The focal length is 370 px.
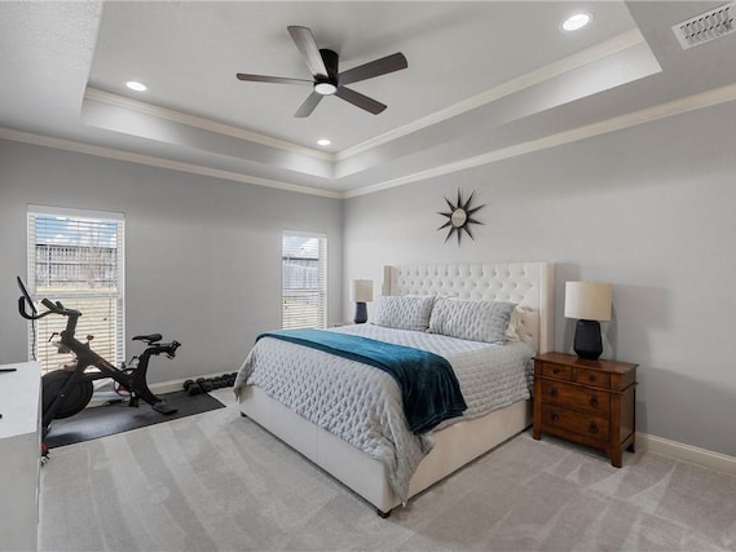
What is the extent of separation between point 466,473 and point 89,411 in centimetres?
364

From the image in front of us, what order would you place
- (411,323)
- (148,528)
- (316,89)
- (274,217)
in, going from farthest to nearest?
(274,217) > (411,323) > (316,89) > (148,528)

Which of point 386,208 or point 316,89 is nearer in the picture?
point 316,89

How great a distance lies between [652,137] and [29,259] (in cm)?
565

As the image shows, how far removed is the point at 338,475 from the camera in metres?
2.48

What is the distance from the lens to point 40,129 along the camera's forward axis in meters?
3.39

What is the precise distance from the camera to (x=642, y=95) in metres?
2.80

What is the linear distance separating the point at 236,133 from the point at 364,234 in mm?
2324

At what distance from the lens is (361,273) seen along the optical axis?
5.76m

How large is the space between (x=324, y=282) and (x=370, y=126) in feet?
8.69

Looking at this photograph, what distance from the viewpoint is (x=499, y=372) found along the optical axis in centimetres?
303

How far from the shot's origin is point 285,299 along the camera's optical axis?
5.44 m

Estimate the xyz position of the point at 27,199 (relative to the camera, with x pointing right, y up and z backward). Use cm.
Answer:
(-326, 73, -350)

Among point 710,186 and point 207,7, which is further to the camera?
point 710,186

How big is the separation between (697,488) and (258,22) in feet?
13.7

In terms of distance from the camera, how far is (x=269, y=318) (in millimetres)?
5223

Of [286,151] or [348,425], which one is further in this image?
[286,151]

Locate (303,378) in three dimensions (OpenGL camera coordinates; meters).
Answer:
(-0.50, -0.78, -2.86)

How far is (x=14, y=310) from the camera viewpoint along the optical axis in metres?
3.45

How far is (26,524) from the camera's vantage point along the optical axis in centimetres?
136

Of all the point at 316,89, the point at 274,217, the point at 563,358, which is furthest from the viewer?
the point at 274,217

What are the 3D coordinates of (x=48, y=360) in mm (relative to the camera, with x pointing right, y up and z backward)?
(-3198, -839, -3660)

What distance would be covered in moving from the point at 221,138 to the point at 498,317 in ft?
11.2
